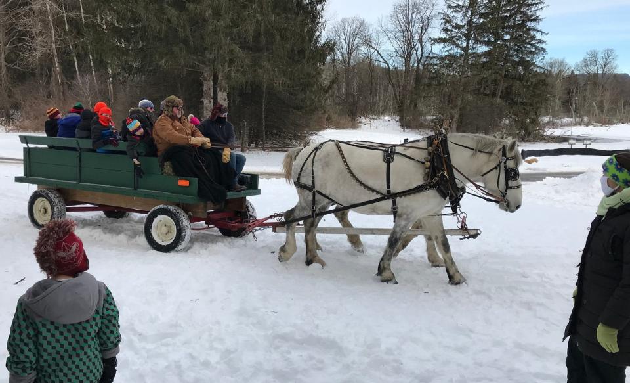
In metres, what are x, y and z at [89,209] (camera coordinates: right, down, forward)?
(-3.75, 0.29, 7.14)

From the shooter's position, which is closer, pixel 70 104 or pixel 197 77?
pixel 197 77

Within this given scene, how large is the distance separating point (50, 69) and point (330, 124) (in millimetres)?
21918

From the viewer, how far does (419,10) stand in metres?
37.8

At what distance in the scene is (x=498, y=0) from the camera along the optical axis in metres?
28.6

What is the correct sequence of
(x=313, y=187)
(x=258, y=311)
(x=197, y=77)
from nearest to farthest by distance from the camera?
1. (x=258, y=311)
2. (x=313, y=187)
3. (x=197, y=77)

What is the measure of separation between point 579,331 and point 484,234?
478cm

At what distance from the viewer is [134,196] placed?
6191mm

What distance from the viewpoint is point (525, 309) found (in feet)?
14.4

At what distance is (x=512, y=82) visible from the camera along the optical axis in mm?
29922

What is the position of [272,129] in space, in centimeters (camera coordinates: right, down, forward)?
(-217, -315, 2169)

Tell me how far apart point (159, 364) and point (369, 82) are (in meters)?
46.5

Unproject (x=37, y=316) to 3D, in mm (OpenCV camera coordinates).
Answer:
(-1238, 557, 1914)

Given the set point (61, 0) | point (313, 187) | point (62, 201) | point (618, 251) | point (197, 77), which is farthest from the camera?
point (61, 0)

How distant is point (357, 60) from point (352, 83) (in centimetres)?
336

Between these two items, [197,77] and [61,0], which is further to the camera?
[61,0]

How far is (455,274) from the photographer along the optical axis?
197 inches

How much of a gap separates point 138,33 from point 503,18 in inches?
972

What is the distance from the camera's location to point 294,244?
18.5 ft

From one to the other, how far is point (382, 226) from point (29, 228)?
19.0 feet

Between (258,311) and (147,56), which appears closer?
(258,311)

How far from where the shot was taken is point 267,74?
50.3ft

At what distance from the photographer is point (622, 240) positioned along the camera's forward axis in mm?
2191
